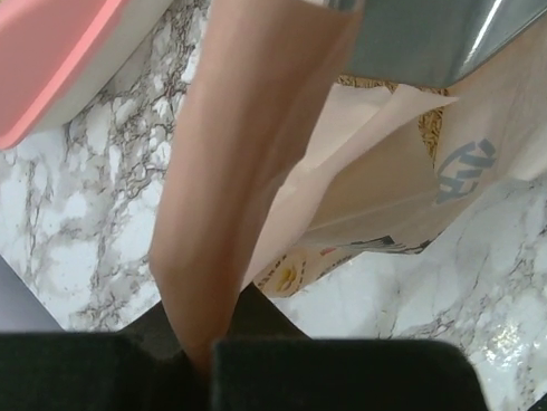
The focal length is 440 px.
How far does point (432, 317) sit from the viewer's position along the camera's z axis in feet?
1.090

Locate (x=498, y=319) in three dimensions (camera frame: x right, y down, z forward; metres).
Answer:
(0.155, 0.079, 0.312)

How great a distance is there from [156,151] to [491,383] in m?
0.345

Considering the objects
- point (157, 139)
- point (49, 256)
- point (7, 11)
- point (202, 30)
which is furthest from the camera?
point (49, 256)

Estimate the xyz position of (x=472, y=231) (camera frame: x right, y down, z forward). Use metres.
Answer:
(0.137, 0.018, 0.311)

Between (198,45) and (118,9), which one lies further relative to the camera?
(198,45)

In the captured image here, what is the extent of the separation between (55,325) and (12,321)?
0.059 m

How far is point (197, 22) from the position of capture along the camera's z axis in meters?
0.388

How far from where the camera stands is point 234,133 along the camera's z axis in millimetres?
66

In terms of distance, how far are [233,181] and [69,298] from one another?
0.541m

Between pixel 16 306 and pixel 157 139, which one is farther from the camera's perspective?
pixel 16 306

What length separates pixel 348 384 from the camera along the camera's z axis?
0.106 feet

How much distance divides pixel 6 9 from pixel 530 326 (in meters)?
0.428

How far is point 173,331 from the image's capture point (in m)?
0.078

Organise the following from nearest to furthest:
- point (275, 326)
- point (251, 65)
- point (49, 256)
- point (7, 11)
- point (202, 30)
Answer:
point (251, 65)
point (275, 326)
point (7, 11)
point (202, 30)
point (49, 256)

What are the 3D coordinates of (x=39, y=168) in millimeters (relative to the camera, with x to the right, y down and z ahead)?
(-293, -47, 526)

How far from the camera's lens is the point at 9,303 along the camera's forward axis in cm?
57.8

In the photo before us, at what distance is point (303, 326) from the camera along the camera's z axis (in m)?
0.384

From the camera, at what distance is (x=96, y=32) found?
0.334 m

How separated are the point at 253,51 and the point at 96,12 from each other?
1.076 feet

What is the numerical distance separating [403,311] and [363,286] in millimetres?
35

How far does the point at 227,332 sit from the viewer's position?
0.263 ft

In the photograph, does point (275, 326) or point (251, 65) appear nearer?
point (251, 65)
